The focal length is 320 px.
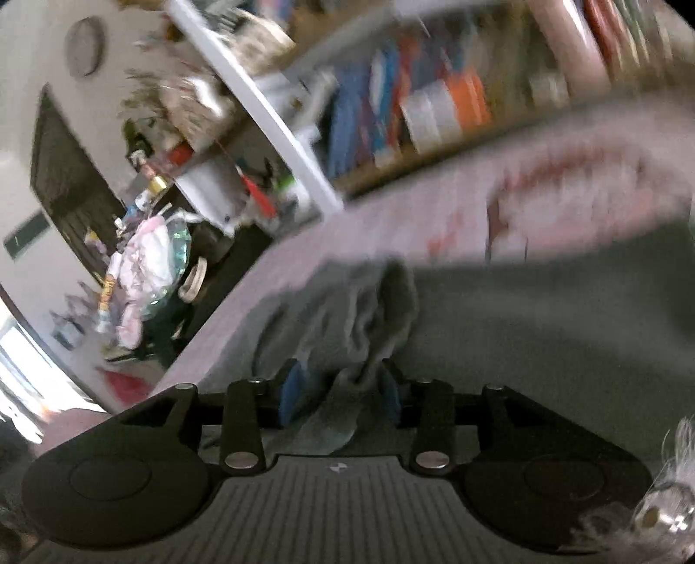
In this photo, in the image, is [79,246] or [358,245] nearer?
[358,245]

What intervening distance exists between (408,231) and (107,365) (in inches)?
97.91

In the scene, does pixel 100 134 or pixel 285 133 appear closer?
pixel 285 133

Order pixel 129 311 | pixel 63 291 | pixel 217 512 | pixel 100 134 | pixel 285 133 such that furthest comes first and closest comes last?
pixel 63 291 > pixel 100 134 > pixel 129 311 > pixel 285 133 > pixel 217 512

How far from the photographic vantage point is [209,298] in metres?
0.614

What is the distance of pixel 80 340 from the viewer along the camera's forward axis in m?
1.833

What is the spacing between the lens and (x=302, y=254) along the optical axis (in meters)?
0.542

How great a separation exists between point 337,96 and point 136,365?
94.64 inches

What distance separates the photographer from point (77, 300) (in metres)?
1.918

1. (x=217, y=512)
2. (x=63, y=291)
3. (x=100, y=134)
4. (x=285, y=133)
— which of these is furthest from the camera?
(x=63, y=291)

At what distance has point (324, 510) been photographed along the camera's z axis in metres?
0.043

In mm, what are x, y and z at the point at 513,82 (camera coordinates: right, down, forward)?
(301, -348, 404)

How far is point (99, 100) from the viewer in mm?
951

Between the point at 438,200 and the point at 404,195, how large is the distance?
3.71 inches

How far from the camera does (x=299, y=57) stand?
1.727ft

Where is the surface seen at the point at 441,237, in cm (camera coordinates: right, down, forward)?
(10.9, -5.1, 31.6)

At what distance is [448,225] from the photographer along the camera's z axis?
1.069ft

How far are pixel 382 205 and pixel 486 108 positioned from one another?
9.56 inches

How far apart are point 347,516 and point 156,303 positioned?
2.147 feet

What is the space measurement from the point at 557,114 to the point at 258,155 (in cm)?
82.5

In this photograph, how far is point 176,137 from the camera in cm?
70.4

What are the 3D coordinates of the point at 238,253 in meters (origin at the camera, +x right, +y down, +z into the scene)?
(-0.213, -0.076, 0.692)

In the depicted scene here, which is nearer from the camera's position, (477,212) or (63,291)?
(477,212)
